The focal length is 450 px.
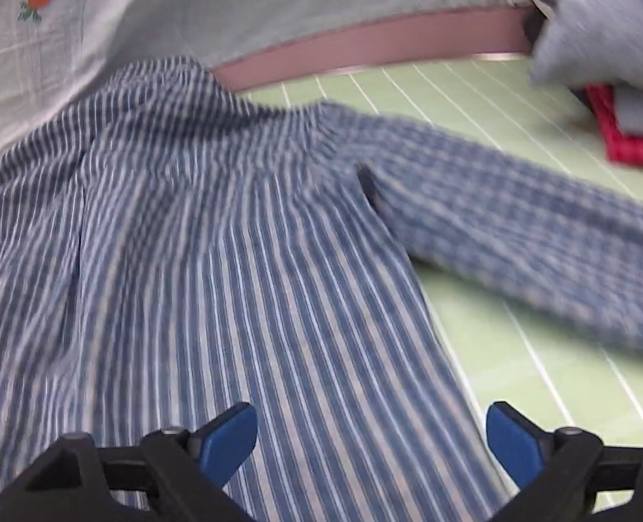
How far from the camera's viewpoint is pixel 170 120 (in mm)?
365

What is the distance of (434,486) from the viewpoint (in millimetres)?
157

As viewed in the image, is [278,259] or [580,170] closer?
[278,259]

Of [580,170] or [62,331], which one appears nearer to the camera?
[62,331]

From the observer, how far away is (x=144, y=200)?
0.298 meters

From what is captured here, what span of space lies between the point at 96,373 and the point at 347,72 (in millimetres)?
422

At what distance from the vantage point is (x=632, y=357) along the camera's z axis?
0.599 ft

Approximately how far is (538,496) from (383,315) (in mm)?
164

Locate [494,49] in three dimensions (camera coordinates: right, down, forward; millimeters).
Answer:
(211, -276, 494)

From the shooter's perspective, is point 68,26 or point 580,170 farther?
point 68,26

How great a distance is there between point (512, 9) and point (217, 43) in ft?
1.211

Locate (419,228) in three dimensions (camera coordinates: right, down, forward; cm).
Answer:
(5.4, -1.8, 24.1)

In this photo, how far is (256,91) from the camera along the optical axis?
47.7cm

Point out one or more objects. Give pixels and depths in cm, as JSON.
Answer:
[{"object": "blue check shirt", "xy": [223, 254], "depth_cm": 27.3}]

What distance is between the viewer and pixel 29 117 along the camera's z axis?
0.452 metres

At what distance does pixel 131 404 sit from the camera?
7.81 inches

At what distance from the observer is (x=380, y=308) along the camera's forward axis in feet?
0.739

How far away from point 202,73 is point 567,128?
1.154ft
